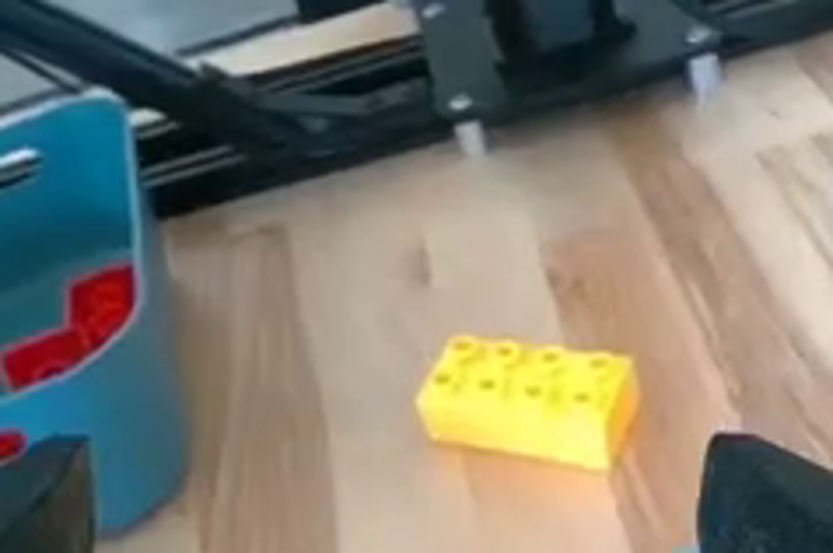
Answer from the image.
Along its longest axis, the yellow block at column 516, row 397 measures 2.6 inches.
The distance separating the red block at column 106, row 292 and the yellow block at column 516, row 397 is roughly 7.6 inches.
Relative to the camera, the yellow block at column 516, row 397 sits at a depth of 14.2 inches.
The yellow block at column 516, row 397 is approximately 1.4 inches in width.
